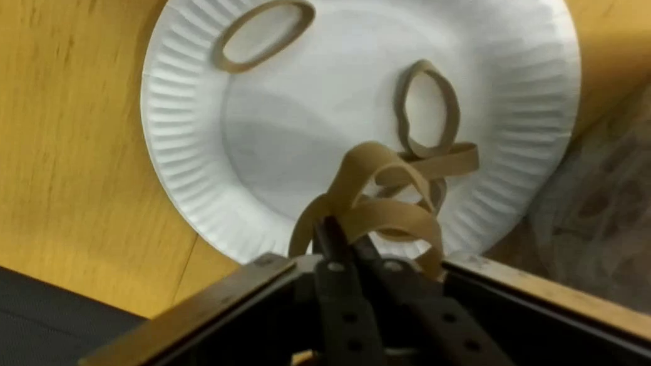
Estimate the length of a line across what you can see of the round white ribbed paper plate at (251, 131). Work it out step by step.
Physical span ≈ 22.9 cm
Edge pixels: (142, 118), (574, 118)
Span in the image = 574 - 142 = 432 px
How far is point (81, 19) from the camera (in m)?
0.254
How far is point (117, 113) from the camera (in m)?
0.284
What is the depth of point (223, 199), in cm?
29.8
